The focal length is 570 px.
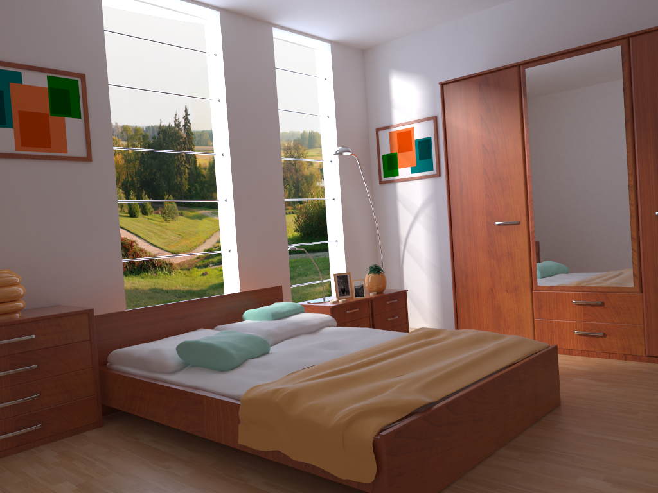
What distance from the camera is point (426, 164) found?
495cm

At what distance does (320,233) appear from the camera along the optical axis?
6986 mm

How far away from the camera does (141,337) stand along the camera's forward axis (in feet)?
10.9

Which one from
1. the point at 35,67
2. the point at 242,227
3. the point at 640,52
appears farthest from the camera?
the point at 242,227

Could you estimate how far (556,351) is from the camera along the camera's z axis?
2799 mm

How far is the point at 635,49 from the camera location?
339cm

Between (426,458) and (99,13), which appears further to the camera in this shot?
(99,13)

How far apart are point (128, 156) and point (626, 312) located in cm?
467

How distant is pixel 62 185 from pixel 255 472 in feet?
6.58

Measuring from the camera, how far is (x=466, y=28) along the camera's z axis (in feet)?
15.2

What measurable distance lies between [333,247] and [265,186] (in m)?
1.03

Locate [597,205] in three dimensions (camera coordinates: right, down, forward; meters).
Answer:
(1.70, -0.26, 3.59)

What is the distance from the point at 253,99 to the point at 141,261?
240 centimetres

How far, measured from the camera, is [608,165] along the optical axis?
354 cm

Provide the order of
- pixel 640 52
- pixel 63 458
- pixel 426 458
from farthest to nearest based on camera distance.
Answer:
pixel 640 52, pixel 63 458, pixel 426 458

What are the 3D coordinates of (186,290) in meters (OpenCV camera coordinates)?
(-1.54, 0.47, 6.15)

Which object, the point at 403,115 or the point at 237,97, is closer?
the point at 237,97

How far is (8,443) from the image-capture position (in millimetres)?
2633

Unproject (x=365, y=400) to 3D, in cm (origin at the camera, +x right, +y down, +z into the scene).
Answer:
(13, 56, 205)

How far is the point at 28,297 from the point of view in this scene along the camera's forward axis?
310 centimetres

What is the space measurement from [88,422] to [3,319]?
2.20 feet

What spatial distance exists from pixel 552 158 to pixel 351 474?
2.72 m

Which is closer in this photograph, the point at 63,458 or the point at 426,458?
the point at 426,458
